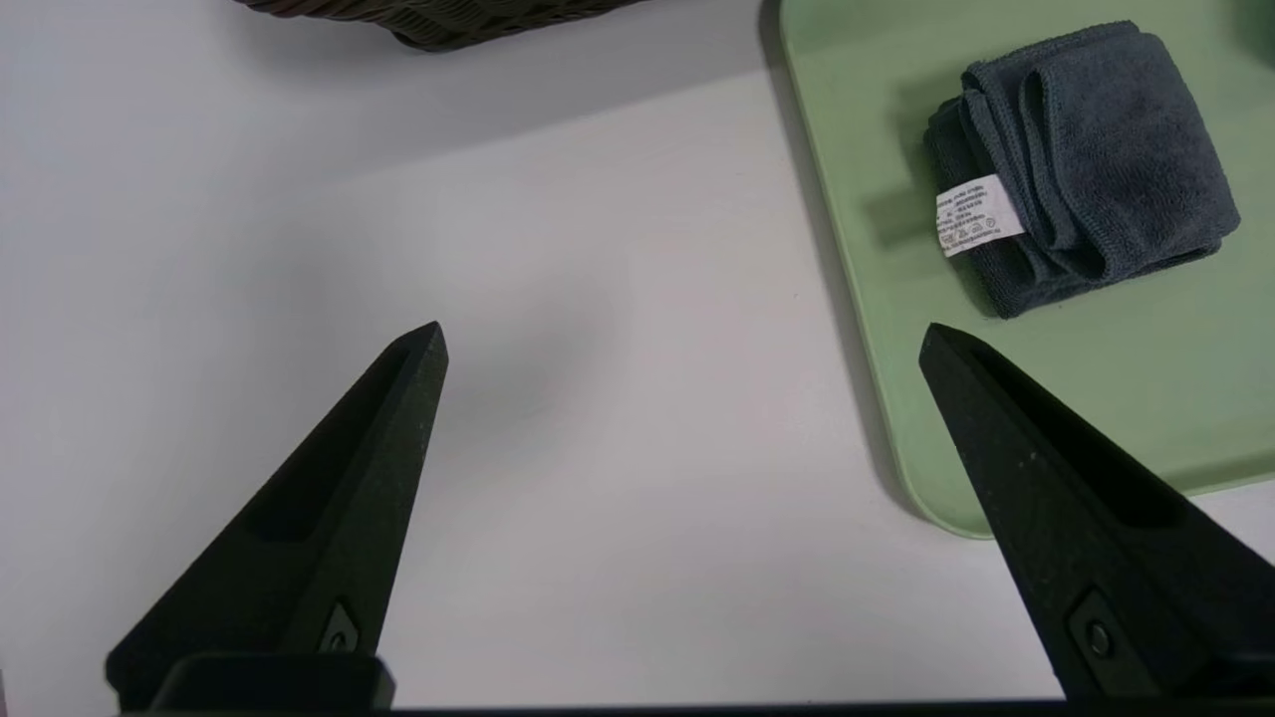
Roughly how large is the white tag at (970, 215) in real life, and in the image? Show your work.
Real span ~ 3.0 cm
Opposite edges: (937, 226), (1010, 202)
Span in pixels = sqrt((1010 - 937)**2 + (226 - 202)**2) = 77 px
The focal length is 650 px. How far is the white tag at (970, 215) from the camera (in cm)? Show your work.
Distance from the camera = focal length * real span / span in pixels = 650 * 3.0 / 77 = 25.3 cm
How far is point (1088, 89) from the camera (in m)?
0.24
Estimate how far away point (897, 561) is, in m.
0.27
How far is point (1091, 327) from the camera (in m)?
0.27
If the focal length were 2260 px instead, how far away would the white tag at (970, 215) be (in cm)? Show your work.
Distance from the camera = focal length * real span / span in pixels = 2260 * 3.0 / 77 = 88.1 cm
